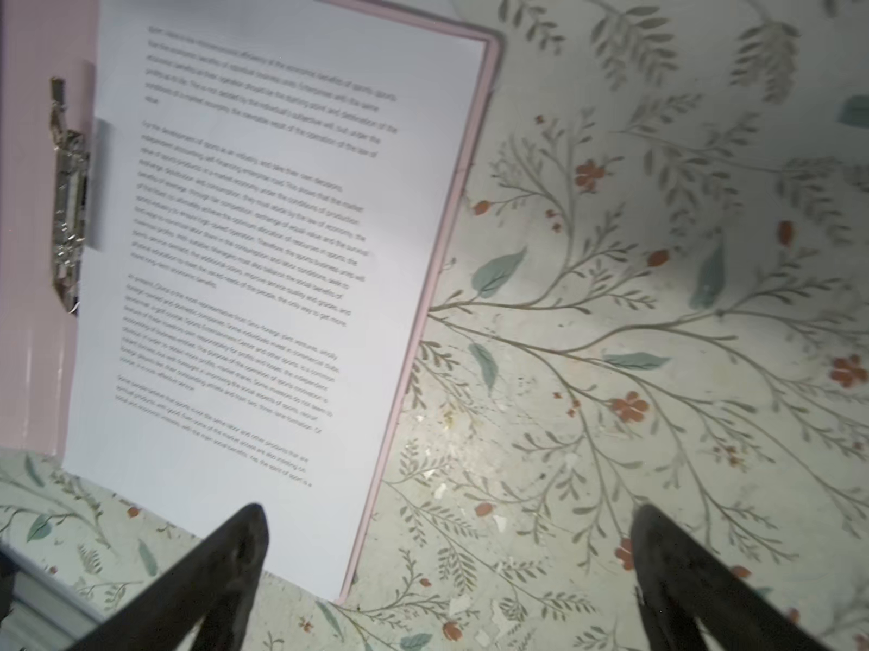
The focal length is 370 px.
Query: If the pale pink folder seen at (32, 366) is your reference, is the metal clip seen at (69, 197) up or down in this image?
Result: Up.
Query: Quick one: is the gripper right or left of the metal clip seen at (69, 197) in the frame?
Result: Right.
Query: For avoiding the pale pink folder seen at (32, 366), which lateral direction is correct for the gripper?
Result: Right.
